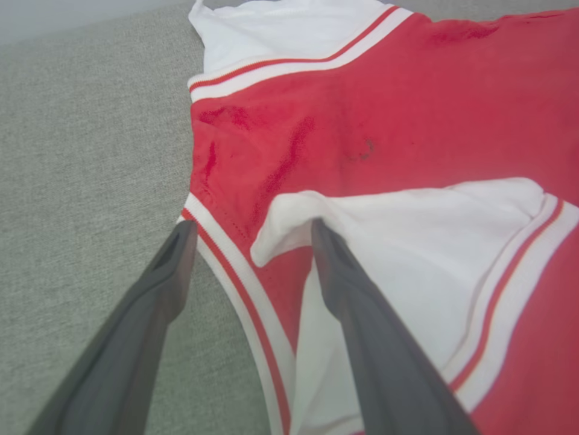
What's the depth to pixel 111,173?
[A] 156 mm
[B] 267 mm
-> [A]
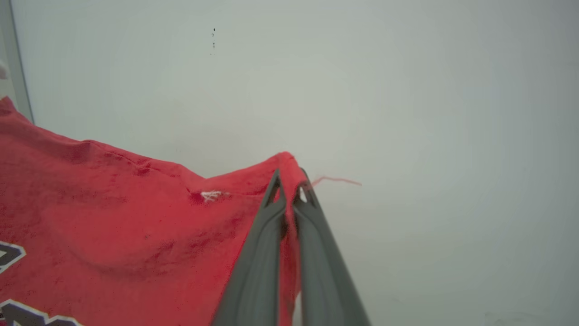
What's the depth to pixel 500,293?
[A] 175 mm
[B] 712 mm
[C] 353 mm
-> [C]
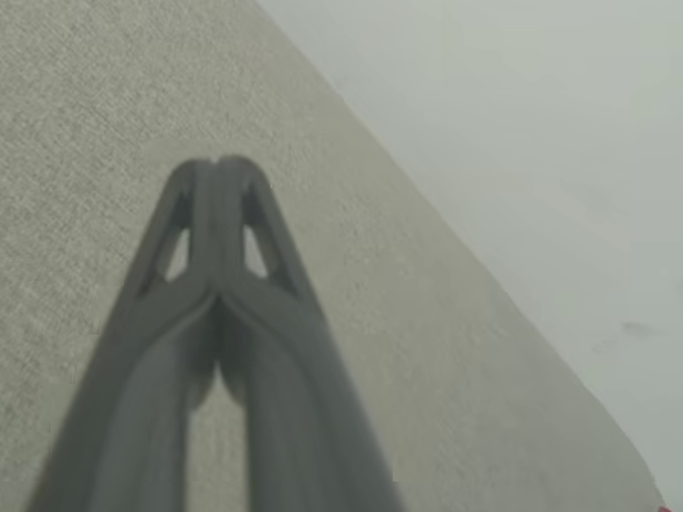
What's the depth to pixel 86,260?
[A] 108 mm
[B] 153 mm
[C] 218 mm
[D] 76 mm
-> [C]
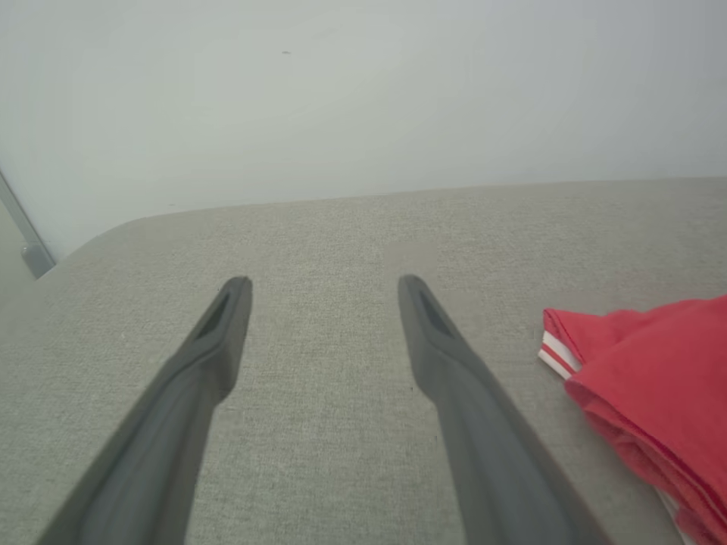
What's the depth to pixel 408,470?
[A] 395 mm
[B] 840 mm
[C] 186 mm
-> [C]
